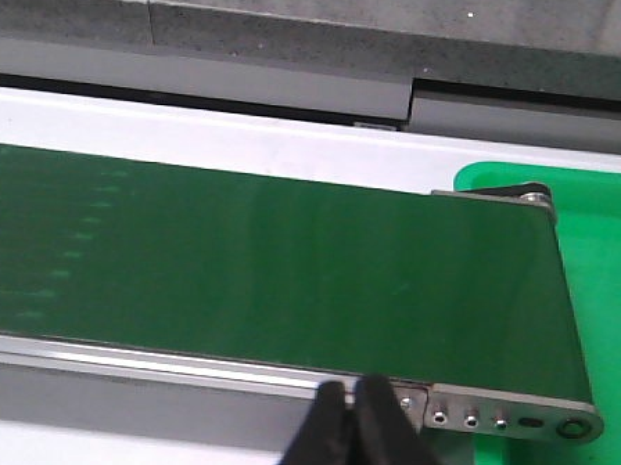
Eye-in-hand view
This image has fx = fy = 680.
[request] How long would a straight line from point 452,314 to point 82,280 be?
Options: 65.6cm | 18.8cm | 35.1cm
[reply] 18.8cm
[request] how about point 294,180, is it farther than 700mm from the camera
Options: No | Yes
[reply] No
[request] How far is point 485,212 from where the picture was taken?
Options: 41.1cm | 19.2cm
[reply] 41.1cm
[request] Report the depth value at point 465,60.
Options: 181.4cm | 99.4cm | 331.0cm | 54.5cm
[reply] 54.5cm
